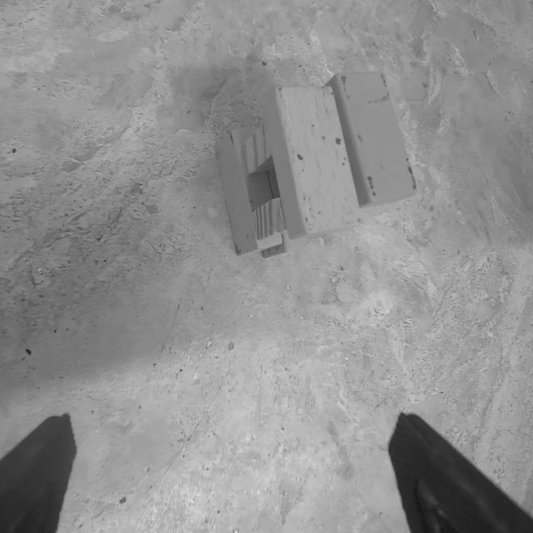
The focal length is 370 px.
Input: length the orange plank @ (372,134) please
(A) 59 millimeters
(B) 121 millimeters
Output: (A) 59 millimeters
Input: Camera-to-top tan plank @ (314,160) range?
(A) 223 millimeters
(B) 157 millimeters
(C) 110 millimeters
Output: (B) 157 millimeters
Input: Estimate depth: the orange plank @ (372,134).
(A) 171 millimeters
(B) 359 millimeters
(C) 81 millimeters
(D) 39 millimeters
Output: (A) 171 millimeters
